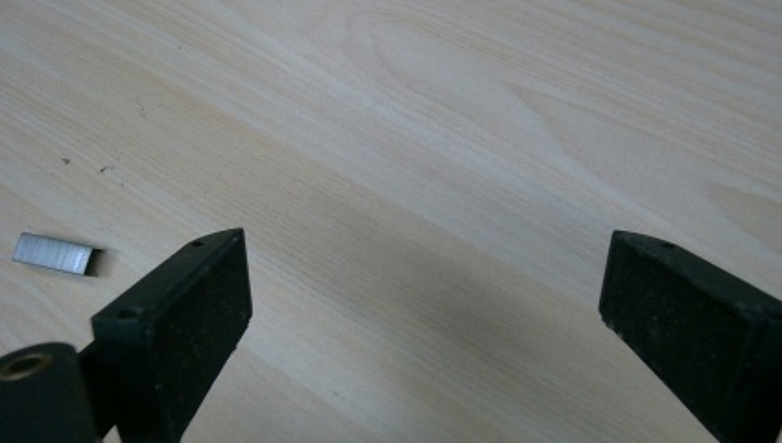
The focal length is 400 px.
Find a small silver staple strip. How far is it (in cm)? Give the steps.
Pixel: (56, 253)
Opposite edges: (50, 268), (56, 240)
Size in pixels = sqrt((56 - 50)**2 + (268 - 240)**2) = 29 px
Real size ~ 1.2 cm
Depth = focal length * real size / size in pixels = 400 * 1.2 / 29 = 16.6 cm
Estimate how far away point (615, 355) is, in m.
0.148
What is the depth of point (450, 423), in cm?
14.9
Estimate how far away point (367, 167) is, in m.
0.172
